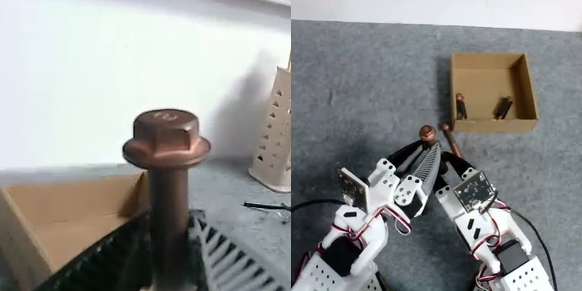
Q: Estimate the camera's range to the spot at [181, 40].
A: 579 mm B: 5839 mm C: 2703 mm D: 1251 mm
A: A
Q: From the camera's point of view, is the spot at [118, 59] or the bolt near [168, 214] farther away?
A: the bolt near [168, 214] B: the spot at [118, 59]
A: B
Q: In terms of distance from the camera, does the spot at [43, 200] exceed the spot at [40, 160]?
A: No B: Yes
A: A
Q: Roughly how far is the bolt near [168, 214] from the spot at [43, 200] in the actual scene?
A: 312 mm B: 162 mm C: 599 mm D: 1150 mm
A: A
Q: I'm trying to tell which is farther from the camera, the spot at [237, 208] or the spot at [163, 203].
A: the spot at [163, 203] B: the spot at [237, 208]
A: B
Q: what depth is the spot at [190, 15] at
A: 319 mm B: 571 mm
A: B
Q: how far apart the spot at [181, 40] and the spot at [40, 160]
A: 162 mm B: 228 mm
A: B
